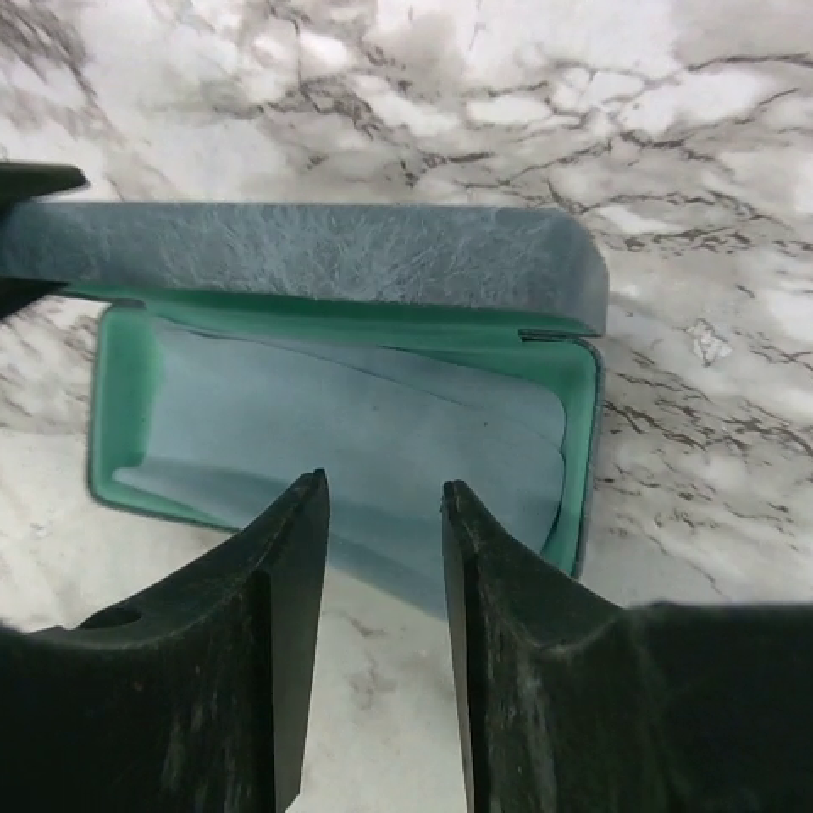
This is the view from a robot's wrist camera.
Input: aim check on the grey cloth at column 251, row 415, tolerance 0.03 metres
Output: no
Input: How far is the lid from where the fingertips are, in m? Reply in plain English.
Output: From the end effector fingertips to the lid it is 0.068 metres.
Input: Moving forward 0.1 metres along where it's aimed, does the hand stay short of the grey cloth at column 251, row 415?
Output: no
